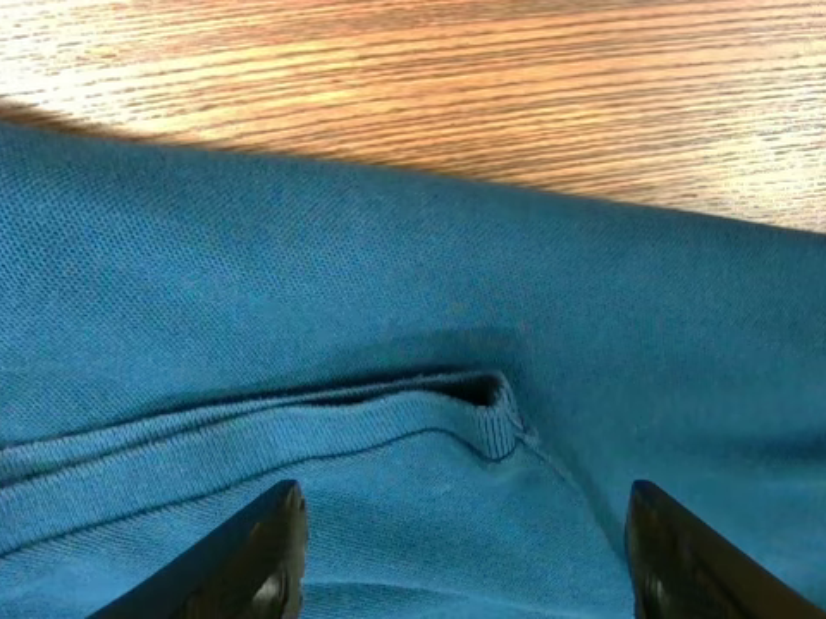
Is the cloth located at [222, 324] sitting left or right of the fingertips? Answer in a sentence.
Aligning the TCP with the cloth located at [222, 324] requires a shift to the left.
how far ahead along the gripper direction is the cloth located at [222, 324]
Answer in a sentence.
Along the tool axis, the cloth located at [222, 324] sits beyond the tool tip by 54 mm.
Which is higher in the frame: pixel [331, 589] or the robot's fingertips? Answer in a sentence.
In the frame, the robot's fingertips appear higher than pixel [331, 589].
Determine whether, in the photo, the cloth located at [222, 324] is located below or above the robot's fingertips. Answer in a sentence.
The cloth located at [222, 324] appears above the robot's fingertips in the photo.
